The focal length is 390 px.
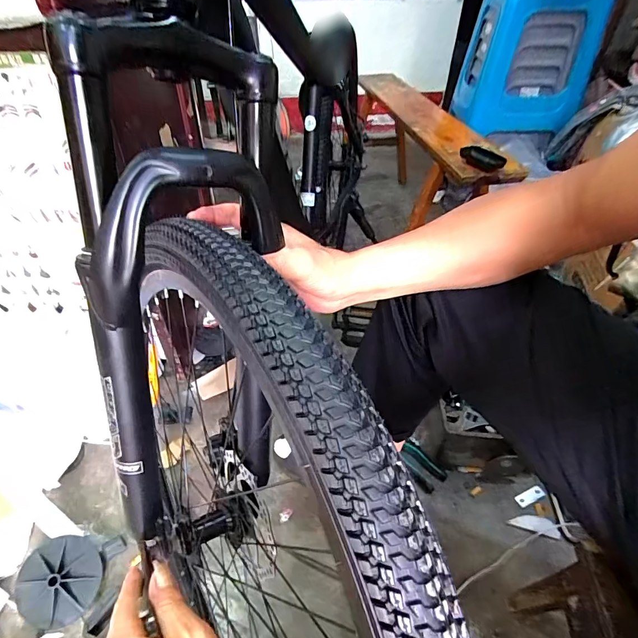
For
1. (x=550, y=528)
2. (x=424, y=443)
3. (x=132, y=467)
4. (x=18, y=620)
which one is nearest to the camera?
(x=132, y=467)

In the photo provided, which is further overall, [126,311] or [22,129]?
[22,129]

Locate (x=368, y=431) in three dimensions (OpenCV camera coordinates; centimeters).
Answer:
(2.3, 5.4, 18.5)

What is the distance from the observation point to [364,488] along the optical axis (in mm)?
173

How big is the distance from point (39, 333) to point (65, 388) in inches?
5.56

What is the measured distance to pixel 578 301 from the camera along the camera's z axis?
16.64 inches

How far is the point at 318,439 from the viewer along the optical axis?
0.601ft

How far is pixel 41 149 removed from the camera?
0.663 m

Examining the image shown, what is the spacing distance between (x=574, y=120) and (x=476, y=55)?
0.477 meters

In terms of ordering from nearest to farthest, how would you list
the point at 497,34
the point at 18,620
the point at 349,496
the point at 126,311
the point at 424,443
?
the point at 349,496 → the point at 126,311 → the point at 18,620 → the point at 424,443 → the point at 497,34

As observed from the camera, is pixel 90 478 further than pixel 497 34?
No

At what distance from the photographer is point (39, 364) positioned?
0.788 m

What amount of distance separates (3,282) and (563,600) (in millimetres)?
1154

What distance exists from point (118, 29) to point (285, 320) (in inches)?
8.18

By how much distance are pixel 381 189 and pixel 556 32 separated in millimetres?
779

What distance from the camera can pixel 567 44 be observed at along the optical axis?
4.599 ft

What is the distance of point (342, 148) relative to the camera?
1269 mm

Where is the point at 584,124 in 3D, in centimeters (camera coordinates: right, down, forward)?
(86.1, -62.7, 140.8)

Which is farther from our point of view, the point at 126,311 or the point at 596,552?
the point at 596,552

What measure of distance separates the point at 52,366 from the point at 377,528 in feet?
2.840

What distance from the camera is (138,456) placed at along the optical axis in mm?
330

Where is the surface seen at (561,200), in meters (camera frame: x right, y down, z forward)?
(0.218, -0.105, 0.385)

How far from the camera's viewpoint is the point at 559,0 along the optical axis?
1334 mm
